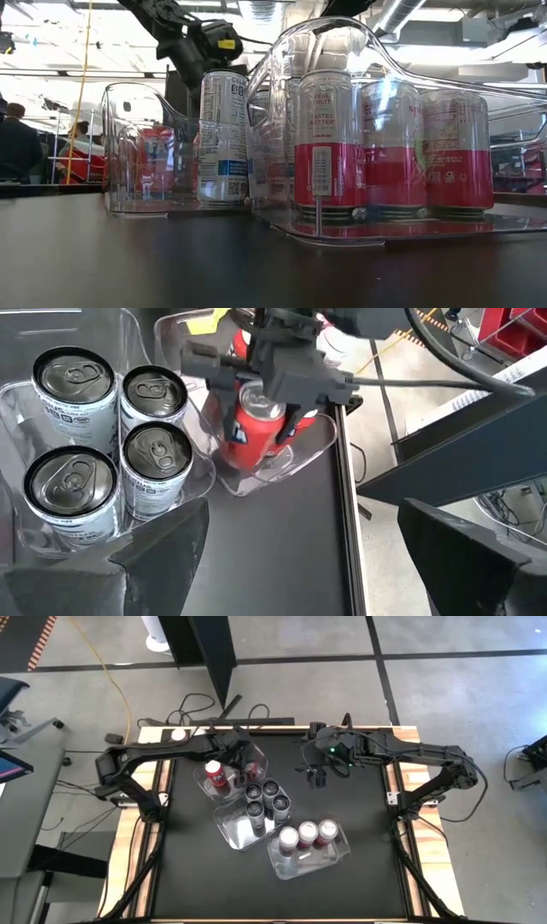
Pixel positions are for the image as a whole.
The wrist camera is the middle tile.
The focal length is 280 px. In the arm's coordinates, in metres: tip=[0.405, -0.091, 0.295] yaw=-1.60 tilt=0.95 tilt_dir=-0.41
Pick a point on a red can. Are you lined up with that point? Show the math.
Red can: pixel (248, 432)
Spot straight below the gripper: (176, 580)
Gap right in the picture: about 0.032 m
Gap up in the picture: about 0.144 m
Picture right, in the arm's axes = (cos(yaw), sin(yaw)) = (cos(-1.60), sin(-1.60)) = (-0.029, -1.000)
Picture up, in the arm's axes = (-sin(yaw), cos(yaw)) = (1.000, -0.029)
Move = gap right * picture right + gap up * picture up = 0.032 * (-0.029, -1.000) + 0.144 * (1.000, -0.029) = (0.143, -0.036) m
Goal = tip + move = (0.405, -0.091) + (0.143, -0.036) = (0.548, -0.127) m
Distance to move = sqrt(0.143^2 + (-0.036)^2) = 0.147 m
Lined up (within 0.02 m)? 0.147 >= 0.02, so no
